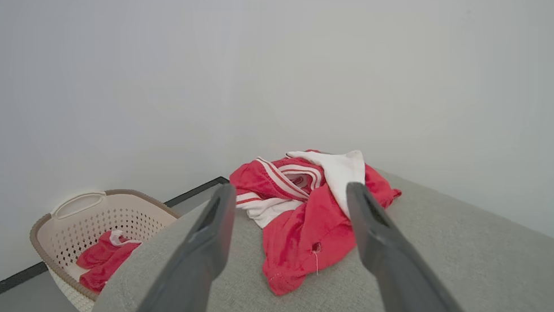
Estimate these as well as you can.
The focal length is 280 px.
1. Compute the depth of the spot at pixel (327,25) in camera coordinates. Tell me briefly.
28 in or so.
2. please estimate depth for the spot at pixel (338,273)
Tell me briefly.
Roughly 12 in from the viewpoint.
3. Can you measure the spot at pixel (327,25) to the spot at pixel (102,238)? Answer in a sentence.
I'd say 31 in.
4. How far off is the spot at pixel (524,192) from whoever took this picture? Tell me briefly.
Approximately 23 in.
5. What's the z-distance of the spot at pixel (387,16) from the camera? Tell me briefly.
About 25 in.
6. which one closer to camera, the spot at pixel (229,2) or the spot at pixel (127,23)? Answer in a sentence.
It's the spot at pixel (127,23).
7. Tell me the distance from the viewpoint to the spot at pixel (102,238). Tell me briefly.
Estimated at 28 in.
